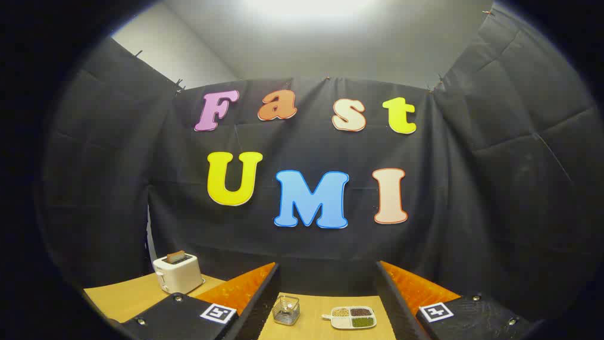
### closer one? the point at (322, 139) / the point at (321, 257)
point at (321, 257)

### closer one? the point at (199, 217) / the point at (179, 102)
point at (199, 217)

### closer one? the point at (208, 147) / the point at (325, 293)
point at (325, 293)

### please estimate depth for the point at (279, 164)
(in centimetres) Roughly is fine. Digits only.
91

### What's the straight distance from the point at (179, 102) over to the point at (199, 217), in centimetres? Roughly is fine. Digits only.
98

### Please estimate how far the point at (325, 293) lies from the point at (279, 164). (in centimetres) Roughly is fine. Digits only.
72

